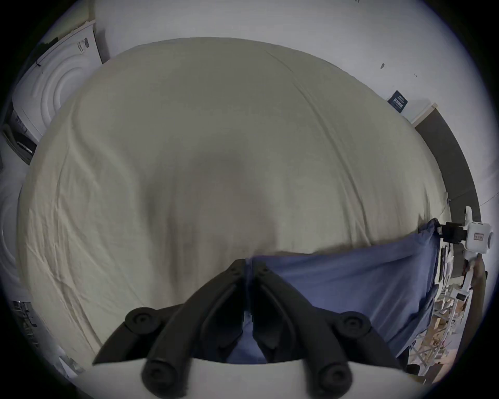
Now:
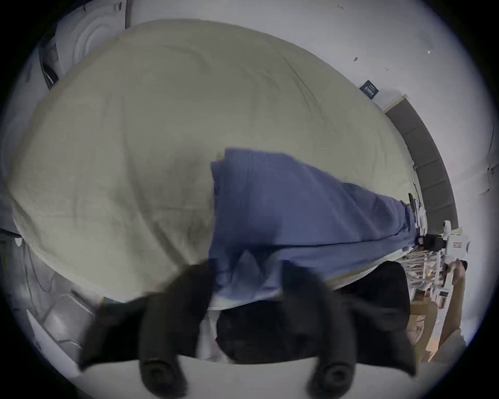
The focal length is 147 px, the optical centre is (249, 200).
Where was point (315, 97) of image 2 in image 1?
[365, 211]
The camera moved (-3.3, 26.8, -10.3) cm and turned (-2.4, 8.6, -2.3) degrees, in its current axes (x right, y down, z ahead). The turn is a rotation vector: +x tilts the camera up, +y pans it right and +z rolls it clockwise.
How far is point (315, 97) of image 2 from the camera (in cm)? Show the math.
Same point in image 1: (365, 211)
Lens distortion: too large to triangulate
Depth by eye ~ 28.5 cm
